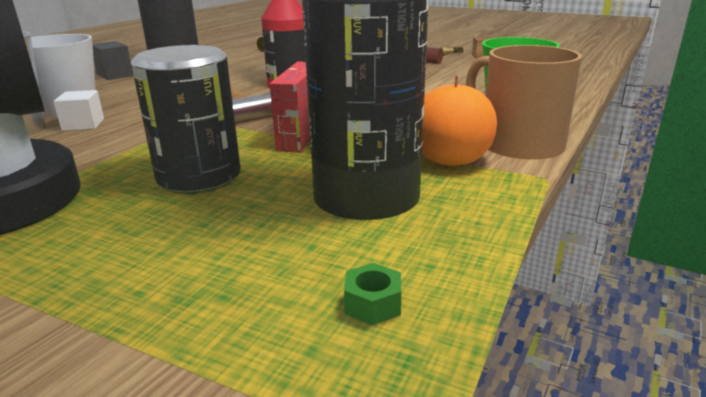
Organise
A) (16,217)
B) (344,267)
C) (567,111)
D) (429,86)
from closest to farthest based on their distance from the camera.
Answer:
(344,267) → (16,217) → (567,111) → (429,86)

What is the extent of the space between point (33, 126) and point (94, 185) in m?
0.189

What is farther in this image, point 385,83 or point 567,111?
point 567,111

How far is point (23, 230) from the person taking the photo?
1.293 ft

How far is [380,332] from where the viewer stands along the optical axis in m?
0.287

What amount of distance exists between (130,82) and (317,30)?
1.764 feet

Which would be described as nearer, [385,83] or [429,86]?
[385,83]

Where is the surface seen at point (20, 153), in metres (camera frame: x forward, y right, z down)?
(0.407, -0.256, -0.034)

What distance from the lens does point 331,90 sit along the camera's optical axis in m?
0.361

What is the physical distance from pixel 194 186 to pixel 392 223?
0.555ft

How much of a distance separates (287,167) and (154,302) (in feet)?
0.677

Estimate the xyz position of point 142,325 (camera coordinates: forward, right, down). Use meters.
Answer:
(0.296, -0.118, 0.071)

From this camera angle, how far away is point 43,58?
60.2 cm

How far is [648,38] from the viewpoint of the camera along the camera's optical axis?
4.143 feet

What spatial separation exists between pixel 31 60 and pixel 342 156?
1.327ft

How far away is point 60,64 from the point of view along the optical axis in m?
0.612

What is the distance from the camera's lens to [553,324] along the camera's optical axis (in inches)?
60.94

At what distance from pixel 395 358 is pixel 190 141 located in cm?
24.8

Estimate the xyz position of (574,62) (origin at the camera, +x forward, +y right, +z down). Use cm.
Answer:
(46.5, 19.4, -12.0)

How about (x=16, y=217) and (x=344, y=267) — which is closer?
(x=344, y=267)

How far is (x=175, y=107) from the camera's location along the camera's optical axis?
406 millimetres

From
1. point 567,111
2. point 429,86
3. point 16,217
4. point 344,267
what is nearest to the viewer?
point 344,267

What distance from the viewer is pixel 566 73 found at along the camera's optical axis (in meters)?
0.465
